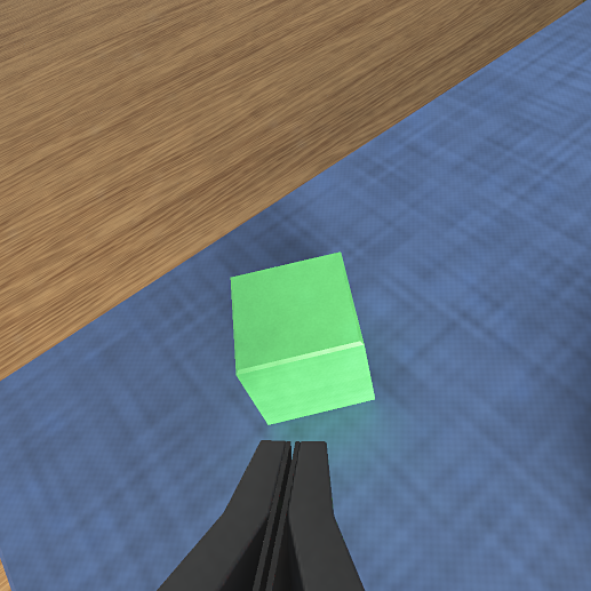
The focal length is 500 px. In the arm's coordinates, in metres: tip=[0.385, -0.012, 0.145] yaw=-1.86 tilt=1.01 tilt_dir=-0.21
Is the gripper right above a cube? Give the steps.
Cube: at (298, 340)
Spot straight below the gripper: (347, 558)
Offset right in the picture ≈ -0.010 m
Offset up in the picture ≈ 0.048 m
Picture right, in the arm's axes = (cos(yaw), sin(yaw)) = (cos(-1.86), sin(-1.86)) = (-0.285, -0.958)
Picture up, in the arm's axes = (-sin(yaw), cos(yaw)) = (0.958, -0.285)
Move = offset right * picture right + offset up * picture up = -0.010 * (-0.285, -0.958) + 0.048 * (0.958, -0.285) = (0.049, -0.004) m
Goal = tip + move = (0.385, -0.012) + (0.049, -0.004) = (0.434, -0.016) m
Distance to move = sqrt(0.049^2 + (-0.004)^2) = 0.049 m
Lined up (within 0.02 m)? 0.049 >= 0.02, so no
